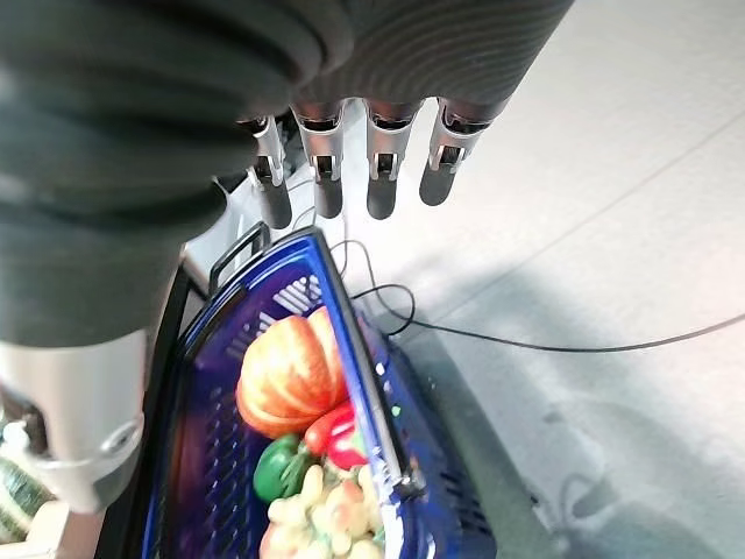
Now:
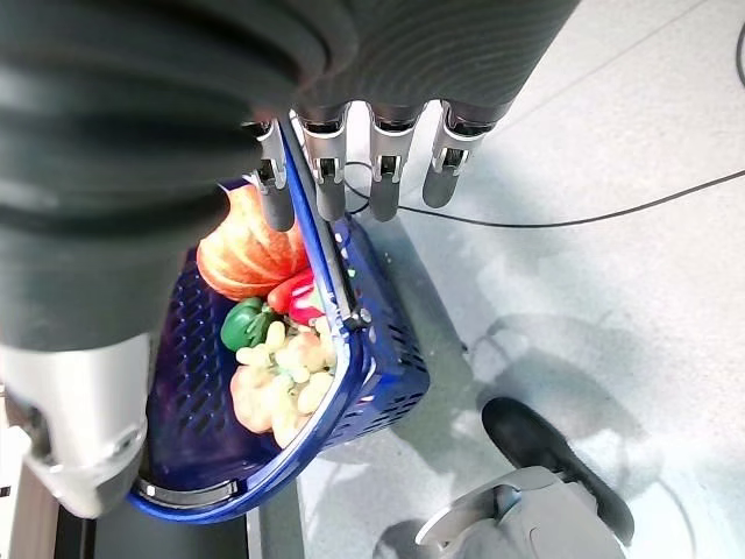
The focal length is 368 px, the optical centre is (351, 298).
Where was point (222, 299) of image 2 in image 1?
[258, 436]
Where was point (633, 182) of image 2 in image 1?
[693, 303]
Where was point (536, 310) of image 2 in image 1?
[612, 451]
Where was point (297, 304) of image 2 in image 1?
[337, 445]
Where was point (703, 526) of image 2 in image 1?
out of view
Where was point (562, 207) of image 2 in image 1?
[618, 330]
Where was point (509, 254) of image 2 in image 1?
[568, 382]
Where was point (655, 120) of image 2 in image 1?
[700, 240]
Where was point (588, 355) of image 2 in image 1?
[690, 511]
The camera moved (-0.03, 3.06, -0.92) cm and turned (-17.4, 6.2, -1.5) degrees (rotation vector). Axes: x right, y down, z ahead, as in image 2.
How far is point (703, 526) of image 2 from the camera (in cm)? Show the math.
Same point in image 1: out of view, so can't triangulate
Estimated depth ≈ 43.4 cm
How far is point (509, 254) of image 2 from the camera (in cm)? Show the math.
Same point in image 1: (568, 382)
Lens distortion: small
Without the rotation = (568, 382) rotated by (17.4, -6.2, 1.5) degrees = (512, 272)
Disparity in y = 272 - 254 = 18 px
Pixels from centre = 272 - 298 = -26 px
Depth = (focal length · move down - pixels from centre · move ahead) / disparity = (368 · 3.06 - (-26) · (-0.92)) / 18 = (1126.08 - 23.92) / 18 = 1102.16 / 18 = 61.2 cm
